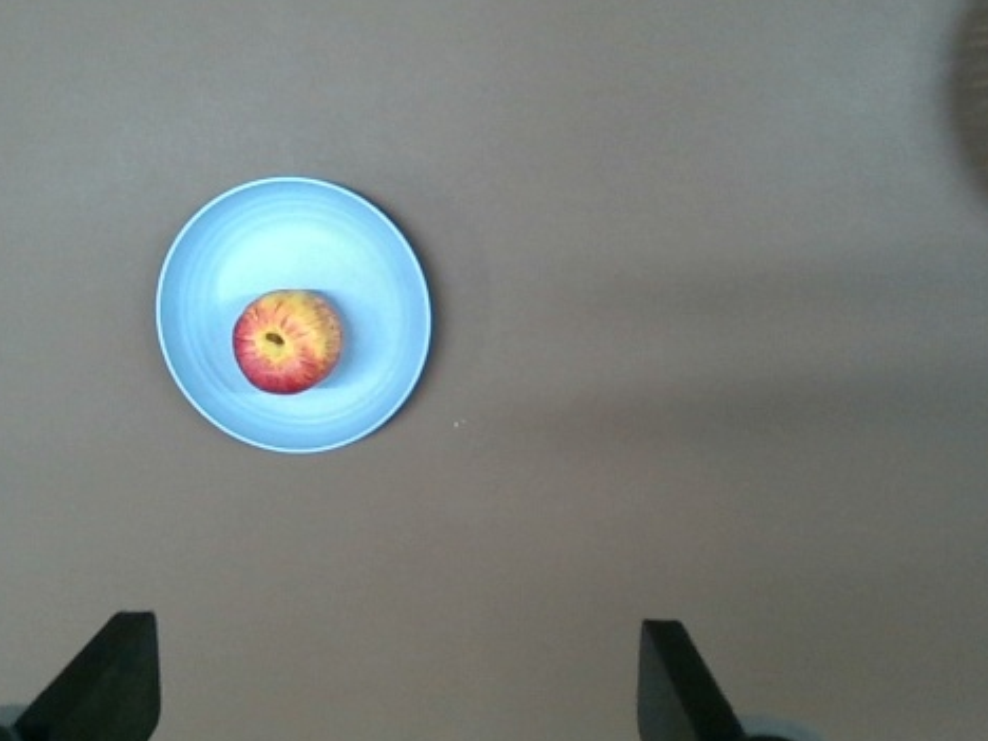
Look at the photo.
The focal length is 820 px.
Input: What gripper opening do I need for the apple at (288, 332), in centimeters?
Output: 7.4
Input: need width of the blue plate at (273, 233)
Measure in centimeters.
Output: 19.8
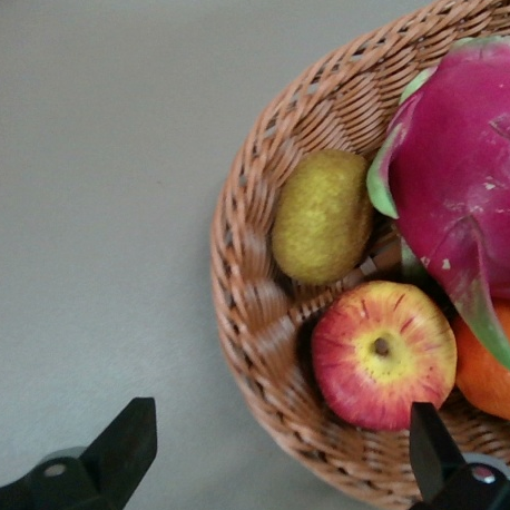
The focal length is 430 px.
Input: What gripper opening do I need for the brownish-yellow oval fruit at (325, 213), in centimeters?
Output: 4.7
